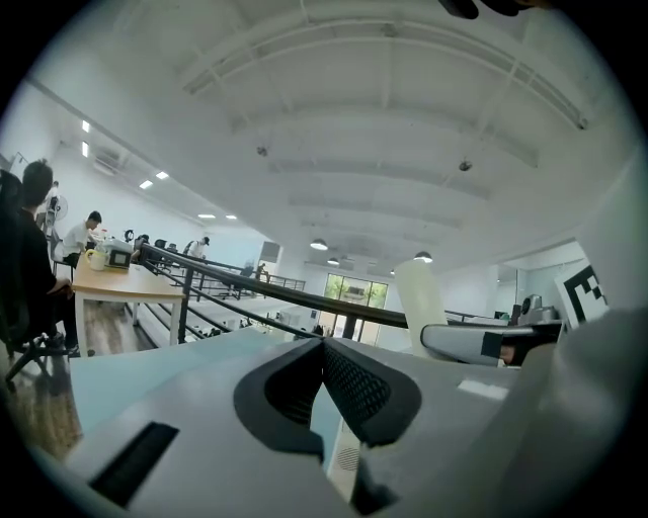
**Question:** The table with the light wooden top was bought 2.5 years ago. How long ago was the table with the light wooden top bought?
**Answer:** 2.5 years ago

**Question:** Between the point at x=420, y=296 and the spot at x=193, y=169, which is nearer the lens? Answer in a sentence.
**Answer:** It's the point at x=420, y=296.

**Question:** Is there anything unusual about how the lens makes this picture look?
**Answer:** Strong fisheye distortion with dark corners

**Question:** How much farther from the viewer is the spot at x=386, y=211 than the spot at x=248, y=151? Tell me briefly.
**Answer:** 3.6 ft more distance.

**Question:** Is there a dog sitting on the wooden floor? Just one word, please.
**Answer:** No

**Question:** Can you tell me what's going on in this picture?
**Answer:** A wide-angle view past a dark gripper shows a bright, white-ceilinged workspace with a dark railing and a few people on the left, some of them seated.

